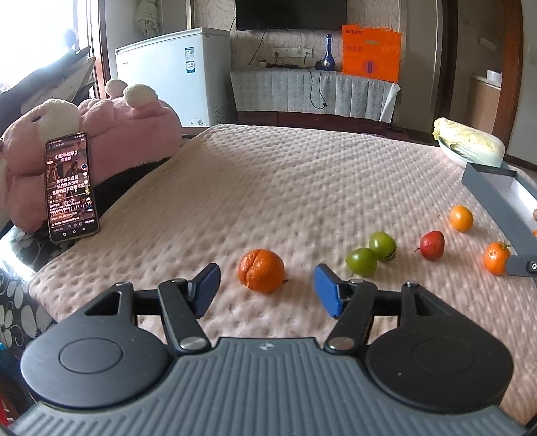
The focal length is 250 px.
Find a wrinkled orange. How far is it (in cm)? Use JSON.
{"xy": [261, 270], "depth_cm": 20.2}
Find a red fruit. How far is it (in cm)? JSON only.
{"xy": [432, 245], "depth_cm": 22.0}
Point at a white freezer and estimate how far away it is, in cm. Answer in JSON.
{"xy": [175, 74], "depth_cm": 153.6}
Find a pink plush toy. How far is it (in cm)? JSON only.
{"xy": [111, 134], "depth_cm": 32.6}
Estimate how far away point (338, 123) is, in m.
1.72
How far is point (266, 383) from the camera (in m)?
0.04
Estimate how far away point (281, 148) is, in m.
0.48
